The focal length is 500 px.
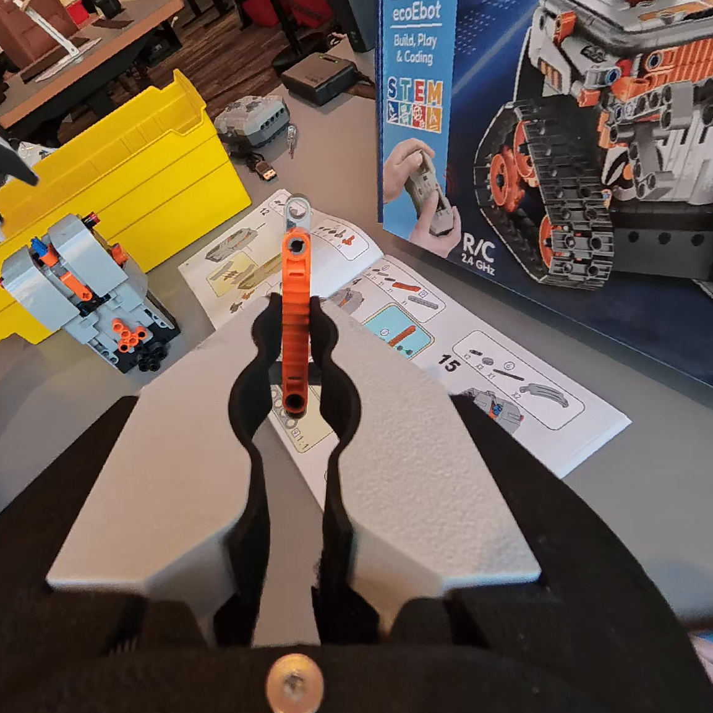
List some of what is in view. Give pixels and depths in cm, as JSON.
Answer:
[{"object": "large blue toy box", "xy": [642, 68], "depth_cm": 16.9}, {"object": "small grey beam", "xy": [298, 213], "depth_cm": 14.1}, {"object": "orange beam", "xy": [294, 312], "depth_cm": 13.7}]

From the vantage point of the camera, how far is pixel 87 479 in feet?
0.243

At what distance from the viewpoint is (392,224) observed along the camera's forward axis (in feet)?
1.038

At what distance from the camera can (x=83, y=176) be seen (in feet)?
1.852

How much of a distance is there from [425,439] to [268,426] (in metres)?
0.211

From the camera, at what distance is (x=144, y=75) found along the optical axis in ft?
8.766

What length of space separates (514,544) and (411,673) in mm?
25

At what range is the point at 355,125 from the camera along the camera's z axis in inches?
19.77

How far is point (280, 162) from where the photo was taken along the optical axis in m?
0.515

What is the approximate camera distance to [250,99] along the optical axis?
587 mm

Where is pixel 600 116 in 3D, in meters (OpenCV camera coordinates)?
(0.085, -0.086, 0.186)

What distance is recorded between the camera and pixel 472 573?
0.222ft

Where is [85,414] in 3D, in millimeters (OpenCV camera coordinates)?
(-212, 45, 366)
